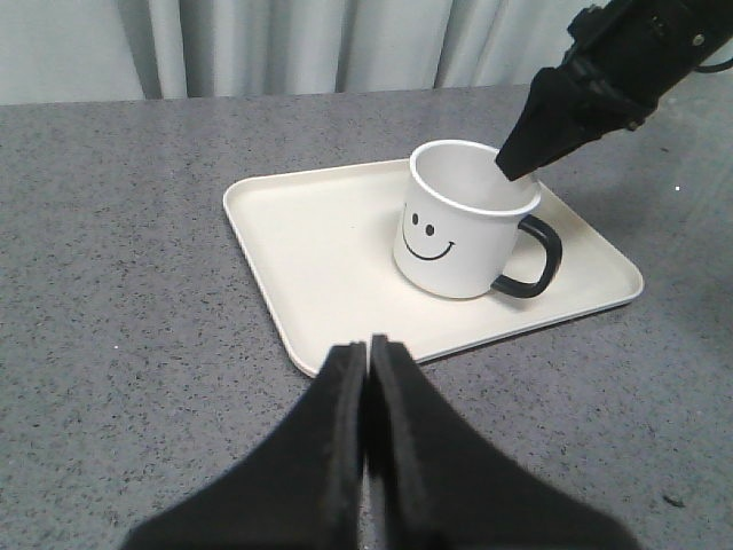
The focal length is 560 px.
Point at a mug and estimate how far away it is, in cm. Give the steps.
Pixel: (464, 214)
Edges: (402, 208), (558, 238)
Size in the image = √((558 − 402)² + (238 − 208)²) = 159 px
Real size ≈ 10.6 cm
Distance from the camera = focal length × real size ÷ size in the image = 560 × 10.6 ÷ 159 = 37.3 cm
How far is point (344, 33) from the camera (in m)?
0.651
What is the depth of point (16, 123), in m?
0.505
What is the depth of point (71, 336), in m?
0.342
